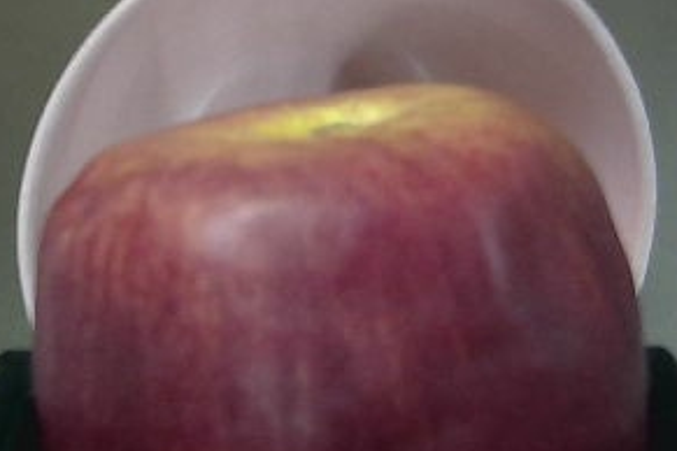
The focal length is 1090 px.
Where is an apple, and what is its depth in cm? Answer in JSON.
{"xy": [338, 375], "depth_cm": 11.6}
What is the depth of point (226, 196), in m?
0.125
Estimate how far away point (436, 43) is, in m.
0.233
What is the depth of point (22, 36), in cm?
23.7
